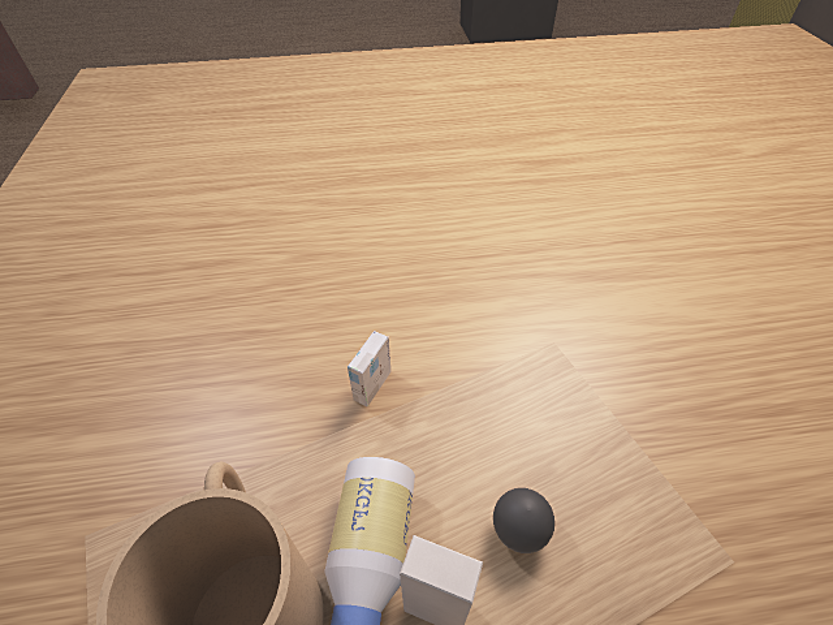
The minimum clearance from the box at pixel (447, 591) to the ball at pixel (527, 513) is 1.6 inches.
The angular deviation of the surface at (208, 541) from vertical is 0 deg.
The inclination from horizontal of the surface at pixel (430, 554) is 0 deg.
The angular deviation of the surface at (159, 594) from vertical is 0 deg.
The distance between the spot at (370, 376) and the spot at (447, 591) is 7.6 inches.
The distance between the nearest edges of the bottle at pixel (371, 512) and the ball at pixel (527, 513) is 2.3 inches.
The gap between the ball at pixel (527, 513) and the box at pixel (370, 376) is 5.3 inches.
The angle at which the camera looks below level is 49 deg.
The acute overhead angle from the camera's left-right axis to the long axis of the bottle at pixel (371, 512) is 83 deg.
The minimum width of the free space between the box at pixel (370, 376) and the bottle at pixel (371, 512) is 2.7 inches.
